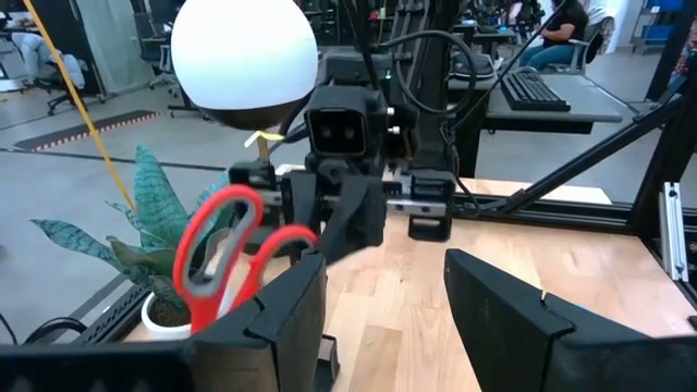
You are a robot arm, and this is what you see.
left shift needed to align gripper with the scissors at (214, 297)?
yes
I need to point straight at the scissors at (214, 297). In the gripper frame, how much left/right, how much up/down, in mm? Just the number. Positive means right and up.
(-90, -68)
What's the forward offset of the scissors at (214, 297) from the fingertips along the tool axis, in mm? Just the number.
75
